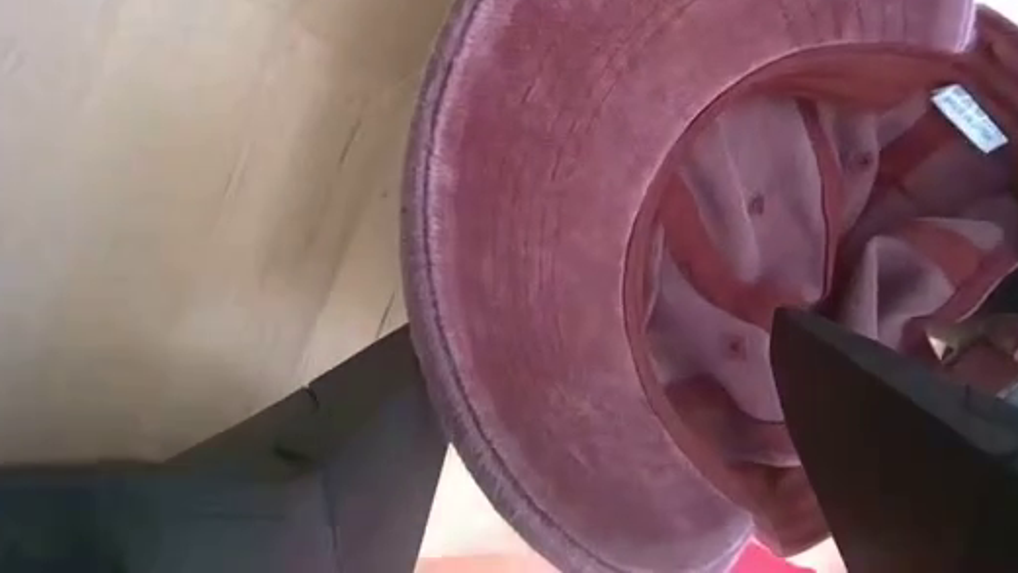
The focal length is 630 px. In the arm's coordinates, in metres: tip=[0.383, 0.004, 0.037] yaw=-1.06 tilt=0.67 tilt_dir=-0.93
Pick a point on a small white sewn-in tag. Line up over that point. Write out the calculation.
Small white sewn-in tag: at (954, 102)
Going straight down, the gripper lands at: (576, 309)
Error right in the image ≈ 0.188 m
Error up in the image ≈ 0.028 m
Image right, in the arm's axes = (cos(yaw), sin(yaw)) = (cos(-1.06), sin(-1.06)) = (0.489, -0.872)
Image up, in the arm's axes = (-sin(yaw), cos(yaw)) = (0.872, 0.489)
Move = error right * image right + error up * image up = 0.188 * (0.489, -0.872) + 0.028 * (0.872, 0.489) = (0.116, -0.150) m
New position = tip + move = (0.383, 0.004) + (0.116, -0.150) = (0.499, -0.146) m
Distance to move = sqrt(0.116^2 + (-0.150)^2) = 0.190 m
Lined up to begin with (within 0.02 m)? 0.190 >= 0.02, so no
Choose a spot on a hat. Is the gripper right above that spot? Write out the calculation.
Hat: at (743, 132)
Going straight down, the gripper lands at: (576, 309)
Error right in the image ≈ 0.088 m
Error up in the image ≈ 0.023 m
Image right, in the arm's axes = (cos(yaw), sin(yaw)) = (cos(-1.06), sin(-1.06)) = (0.489, -0.872)
Image up, in the arm's axes = (-sin(yaw), cos(yaw)) = (0.872, 0.489)
Move = error right * image right + error up * image up = 0.088 * (0.489, -0.872) + 0.023 * (0.872, 0.489) = (0.063, -0.065) m
New position = tip + move = (0.383, 0.004) + (0.063, -0.065) = (0.446, -0.061) m
Distance to move = sqrt(0.063^2 + (-0.065)^2) = 0.091 m
Lined up (within 0.02 m)? 0.091 >= 0.02, so no
